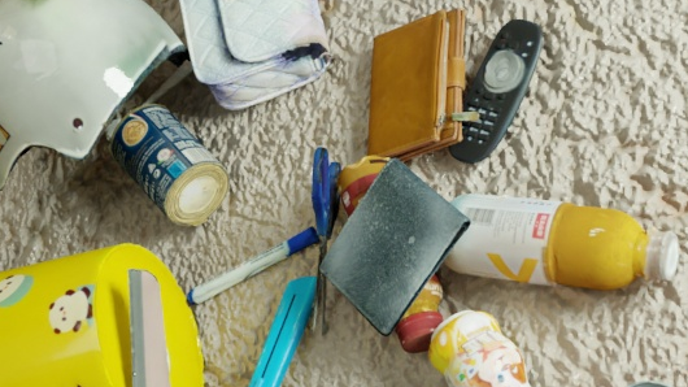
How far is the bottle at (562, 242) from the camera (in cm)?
94.6
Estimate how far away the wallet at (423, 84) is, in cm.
106.6
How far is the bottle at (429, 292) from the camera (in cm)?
102.5
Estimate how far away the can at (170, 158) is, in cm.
117.5
